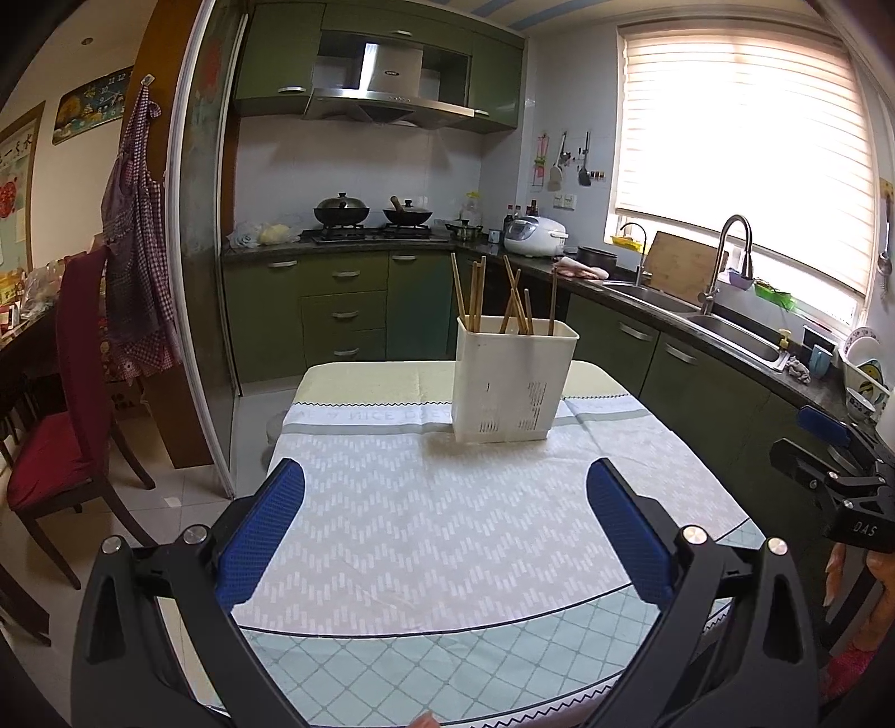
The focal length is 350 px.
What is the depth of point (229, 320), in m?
1.482
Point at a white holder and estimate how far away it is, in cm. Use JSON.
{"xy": [512, 381], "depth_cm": 40.4}
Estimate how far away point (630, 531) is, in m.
0.077
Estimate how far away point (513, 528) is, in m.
0.323
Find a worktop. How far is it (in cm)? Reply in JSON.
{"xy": [448, 532], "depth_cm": 31.4}
